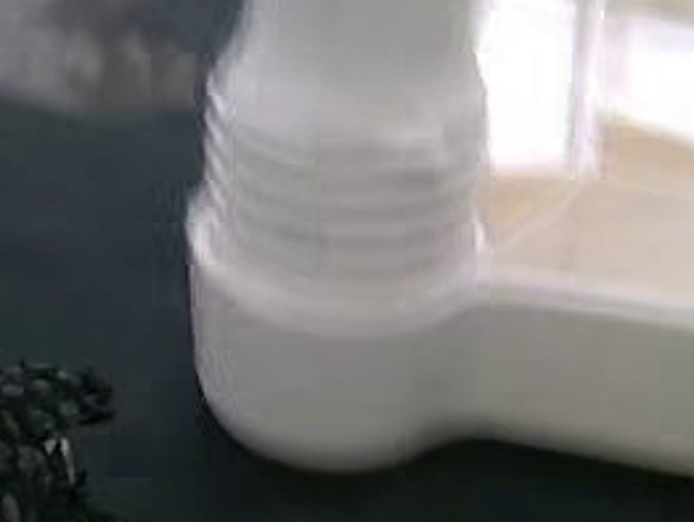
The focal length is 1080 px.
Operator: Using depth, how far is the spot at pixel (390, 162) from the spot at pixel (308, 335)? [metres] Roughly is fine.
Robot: Roughly 0.03 m in a straight line.
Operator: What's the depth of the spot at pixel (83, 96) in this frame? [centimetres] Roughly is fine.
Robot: It's roughly 32 cm from the lens.
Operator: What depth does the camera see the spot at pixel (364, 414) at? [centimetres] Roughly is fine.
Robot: Its depth is about 18 cm.
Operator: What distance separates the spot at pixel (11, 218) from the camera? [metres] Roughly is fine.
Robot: That's 0.26 m.
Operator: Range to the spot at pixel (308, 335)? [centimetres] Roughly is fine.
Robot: Approximately 17 cm.
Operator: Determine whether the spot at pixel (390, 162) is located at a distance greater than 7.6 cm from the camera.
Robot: yep
